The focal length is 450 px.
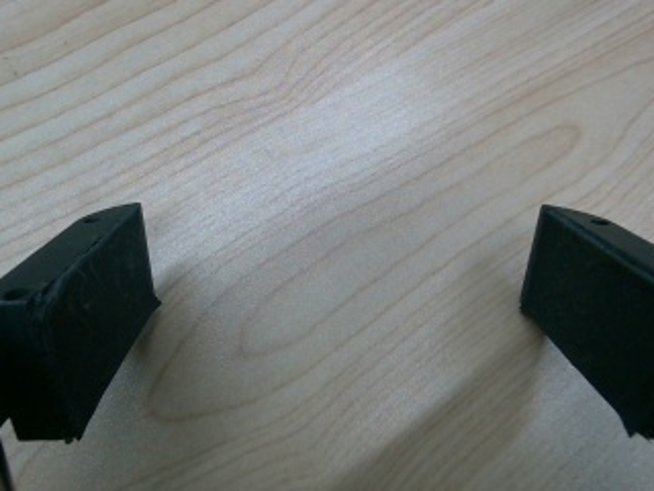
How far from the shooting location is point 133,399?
9.1 cm

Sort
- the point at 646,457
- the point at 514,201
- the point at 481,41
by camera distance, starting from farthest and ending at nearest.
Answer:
the point at 481,41
the point at 514,201
the point at 646,457

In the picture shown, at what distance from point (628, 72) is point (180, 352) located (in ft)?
0.474

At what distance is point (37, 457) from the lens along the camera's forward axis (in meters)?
0.084

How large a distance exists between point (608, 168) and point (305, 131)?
0.080 metres

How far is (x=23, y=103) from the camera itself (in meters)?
0.117

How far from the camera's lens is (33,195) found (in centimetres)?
10.7

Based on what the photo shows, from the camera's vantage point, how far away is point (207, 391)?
0.092 meters

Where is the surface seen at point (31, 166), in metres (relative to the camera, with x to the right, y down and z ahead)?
(-0.075, -0.020, 0.110)

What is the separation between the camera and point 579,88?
5.03 inches

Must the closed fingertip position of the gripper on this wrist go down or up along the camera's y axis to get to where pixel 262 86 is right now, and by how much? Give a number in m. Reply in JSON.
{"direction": "up", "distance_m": 0.040}

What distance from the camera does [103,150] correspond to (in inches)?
4.43

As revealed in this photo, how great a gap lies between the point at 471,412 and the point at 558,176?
0.064 meters

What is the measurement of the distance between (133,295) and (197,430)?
0.032 meters

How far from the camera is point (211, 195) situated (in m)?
0.109

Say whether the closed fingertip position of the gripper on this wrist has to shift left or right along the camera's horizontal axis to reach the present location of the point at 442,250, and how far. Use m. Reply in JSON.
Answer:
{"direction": "right", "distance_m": 0.027}

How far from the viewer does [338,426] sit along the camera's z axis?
0.091 meters

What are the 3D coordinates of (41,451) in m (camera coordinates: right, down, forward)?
(-0.056, 0.040, 0.084)

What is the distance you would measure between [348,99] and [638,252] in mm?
81

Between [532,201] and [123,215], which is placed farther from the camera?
[532,201]

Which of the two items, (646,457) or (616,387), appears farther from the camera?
(646,457)

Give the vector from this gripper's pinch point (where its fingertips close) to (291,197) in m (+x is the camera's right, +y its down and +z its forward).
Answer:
(-0.010, -0.007, 0.002)

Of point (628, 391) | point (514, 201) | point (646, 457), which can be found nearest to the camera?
point (628, 391)

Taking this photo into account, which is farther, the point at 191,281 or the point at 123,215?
the point at 191,281

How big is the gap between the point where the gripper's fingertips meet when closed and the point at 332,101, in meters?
0.038

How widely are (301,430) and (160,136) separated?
0.265 feet

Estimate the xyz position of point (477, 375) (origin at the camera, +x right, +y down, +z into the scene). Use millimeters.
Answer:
(32, 28, 96)
